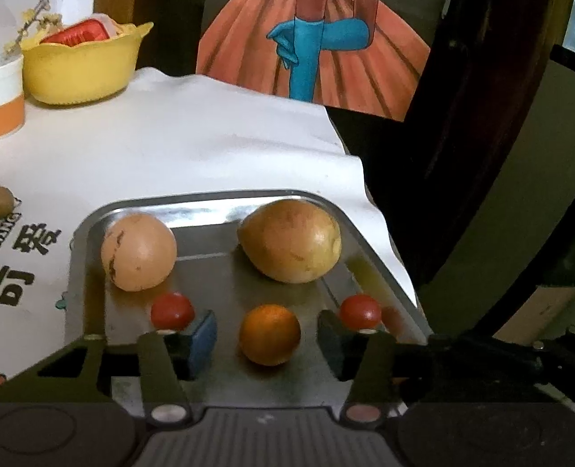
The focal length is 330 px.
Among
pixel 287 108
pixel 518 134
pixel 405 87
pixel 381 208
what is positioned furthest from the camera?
pixel 381 208

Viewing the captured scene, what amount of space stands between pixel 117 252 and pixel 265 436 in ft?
0.490

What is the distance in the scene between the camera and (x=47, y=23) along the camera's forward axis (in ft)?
0.904

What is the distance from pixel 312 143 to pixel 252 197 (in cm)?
18.4

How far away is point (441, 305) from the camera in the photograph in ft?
2.906

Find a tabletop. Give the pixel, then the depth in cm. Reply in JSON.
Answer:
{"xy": [196, 141], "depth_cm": 35.2}

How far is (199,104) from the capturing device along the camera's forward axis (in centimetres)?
43.5

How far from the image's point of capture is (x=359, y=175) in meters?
0.355

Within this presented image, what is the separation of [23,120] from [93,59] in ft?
0.398

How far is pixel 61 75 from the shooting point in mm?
311

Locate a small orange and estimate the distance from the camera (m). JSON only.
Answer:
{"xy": [270, 334], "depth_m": 0.161}

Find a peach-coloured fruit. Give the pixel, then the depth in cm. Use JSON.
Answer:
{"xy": [139, 251], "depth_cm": 17.1}

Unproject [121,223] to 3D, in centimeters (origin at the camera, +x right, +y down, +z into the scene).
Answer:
(-9.5, -0.6, 17.5)

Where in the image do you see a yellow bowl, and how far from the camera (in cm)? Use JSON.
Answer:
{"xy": [79, 69], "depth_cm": 31.7}

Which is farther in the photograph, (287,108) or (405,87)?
(405,87)

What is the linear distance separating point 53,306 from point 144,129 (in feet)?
0.839

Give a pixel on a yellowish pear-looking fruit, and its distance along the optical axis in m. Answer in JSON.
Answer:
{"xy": [289, 240], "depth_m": 0.189}

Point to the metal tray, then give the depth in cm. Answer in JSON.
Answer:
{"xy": [83, 266], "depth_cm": 17.5}

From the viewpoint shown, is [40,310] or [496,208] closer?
[40,310]

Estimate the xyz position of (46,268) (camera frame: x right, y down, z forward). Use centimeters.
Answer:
(-16.0, 2.3, 17.9)

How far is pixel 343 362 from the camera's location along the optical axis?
10.3 centimetres

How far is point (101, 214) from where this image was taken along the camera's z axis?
8.37 inches

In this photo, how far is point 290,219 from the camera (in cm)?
19.2
